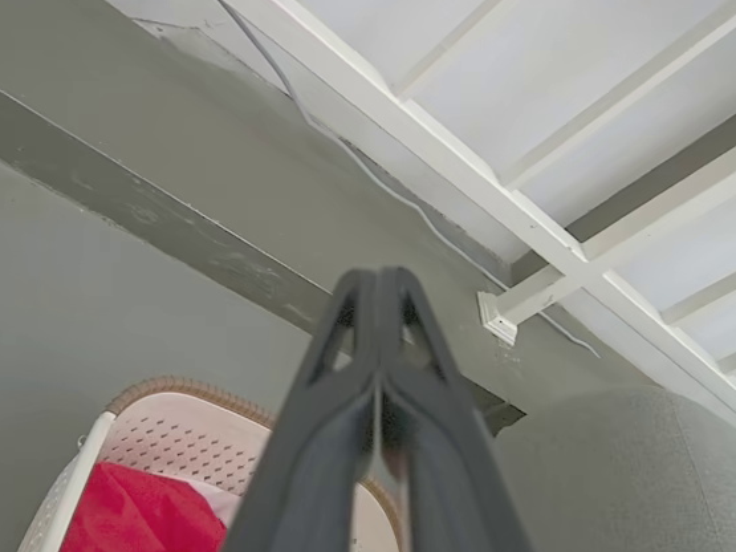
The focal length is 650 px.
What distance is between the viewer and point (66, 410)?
21.75 inches

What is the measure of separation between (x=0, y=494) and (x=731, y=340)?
1198mm

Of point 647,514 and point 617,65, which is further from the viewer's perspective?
point 617,65

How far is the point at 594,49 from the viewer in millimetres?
991

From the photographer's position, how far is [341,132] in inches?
41.06

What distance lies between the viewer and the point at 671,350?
106.1cm

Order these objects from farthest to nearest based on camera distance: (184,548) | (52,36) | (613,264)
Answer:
(613,264), (52,36), (184,548)

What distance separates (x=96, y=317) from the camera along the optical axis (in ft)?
2.03

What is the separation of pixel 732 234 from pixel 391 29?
708mm

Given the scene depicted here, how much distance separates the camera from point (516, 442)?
764 mm

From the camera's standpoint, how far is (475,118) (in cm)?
107.3

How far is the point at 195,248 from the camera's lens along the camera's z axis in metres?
0.72

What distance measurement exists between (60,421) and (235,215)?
0.29 m

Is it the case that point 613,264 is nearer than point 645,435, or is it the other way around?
point 645,435

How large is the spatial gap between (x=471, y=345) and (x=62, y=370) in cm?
56.8

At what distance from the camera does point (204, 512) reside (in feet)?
1.67

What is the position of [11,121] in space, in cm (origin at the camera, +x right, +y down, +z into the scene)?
(-34.4, -14.9, 60.3)

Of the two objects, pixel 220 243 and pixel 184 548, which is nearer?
pixel 184 548

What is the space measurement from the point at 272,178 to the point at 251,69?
0.21 meters

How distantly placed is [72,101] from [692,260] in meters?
1.07

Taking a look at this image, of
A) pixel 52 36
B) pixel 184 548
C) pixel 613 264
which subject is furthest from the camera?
pixel 613 264

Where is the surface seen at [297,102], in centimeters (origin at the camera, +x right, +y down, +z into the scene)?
(-10.7, -26.2, 96.4)

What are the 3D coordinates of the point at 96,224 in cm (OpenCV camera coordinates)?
(-28.9, -5.5, 67.5)
